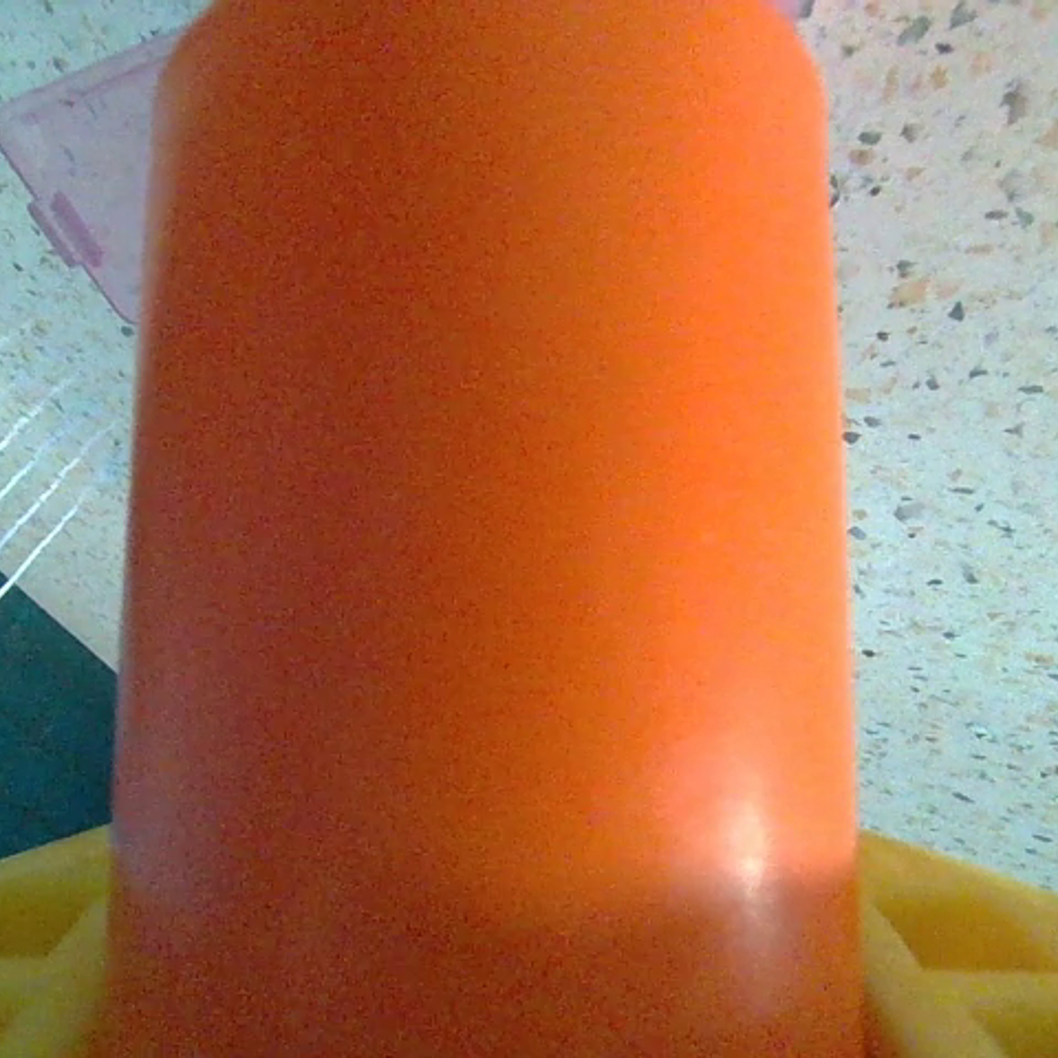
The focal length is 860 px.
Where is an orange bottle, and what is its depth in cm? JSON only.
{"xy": [477, 441], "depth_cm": 5.0}
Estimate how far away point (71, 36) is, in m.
0.14
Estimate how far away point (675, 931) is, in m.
0.05
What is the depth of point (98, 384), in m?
0.23
